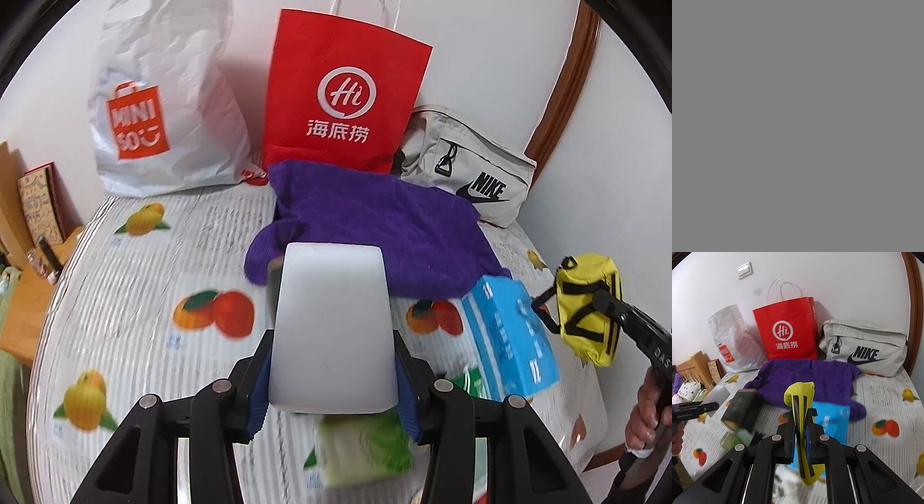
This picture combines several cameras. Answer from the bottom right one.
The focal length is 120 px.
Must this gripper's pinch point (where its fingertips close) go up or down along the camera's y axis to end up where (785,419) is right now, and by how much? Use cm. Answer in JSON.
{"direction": "down", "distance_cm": 6.9}

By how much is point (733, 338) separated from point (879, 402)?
580 millimetres

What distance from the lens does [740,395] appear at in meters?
0.32

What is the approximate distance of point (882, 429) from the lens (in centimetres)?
21.8

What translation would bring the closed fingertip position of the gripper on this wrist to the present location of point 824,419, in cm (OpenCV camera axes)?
(4.7, 3.9, 9.3)

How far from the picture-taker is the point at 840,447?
61 millimetres

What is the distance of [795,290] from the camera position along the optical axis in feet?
1.41

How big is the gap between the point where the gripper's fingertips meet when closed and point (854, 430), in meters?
0.19

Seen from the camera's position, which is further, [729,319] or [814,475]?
[729,319]

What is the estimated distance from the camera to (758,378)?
17.09 inches

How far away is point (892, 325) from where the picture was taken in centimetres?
39.0

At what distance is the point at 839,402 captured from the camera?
0.31m

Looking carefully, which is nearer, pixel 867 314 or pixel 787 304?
pixel 787 304

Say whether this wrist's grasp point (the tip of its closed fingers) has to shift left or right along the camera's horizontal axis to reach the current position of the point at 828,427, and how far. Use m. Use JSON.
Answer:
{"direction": "right", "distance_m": 0.053}

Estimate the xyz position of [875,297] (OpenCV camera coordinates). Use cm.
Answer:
(33.3, -35.8, 34.6)

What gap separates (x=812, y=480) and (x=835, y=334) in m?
0.42

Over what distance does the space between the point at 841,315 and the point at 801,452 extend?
1.755ft

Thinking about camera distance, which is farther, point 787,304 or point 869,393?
point 787,304

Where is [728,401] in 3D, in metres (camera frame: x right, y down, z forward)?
(-0.275, 0.090, 0.409)

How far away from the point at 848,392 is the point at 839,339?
0.651 feet

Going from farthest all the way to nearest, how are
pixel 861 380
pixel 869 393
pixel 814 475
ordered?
1. pixel 861 380
2. pixel 869 393
3. pixel 814 475

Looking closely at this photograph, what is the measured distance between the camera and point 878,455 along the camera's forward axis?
0.17 metres

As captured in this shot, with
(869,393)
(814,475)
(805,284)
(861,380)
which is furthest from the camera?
(805,284)

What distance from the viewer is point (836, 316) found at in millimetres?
463

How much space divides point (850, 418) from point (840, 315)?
0.43 m

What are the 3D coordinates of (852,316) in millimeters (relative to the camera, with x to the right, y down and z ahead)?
(239, -279, 437)

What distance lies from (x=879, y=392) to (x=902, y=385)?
0.12 metres
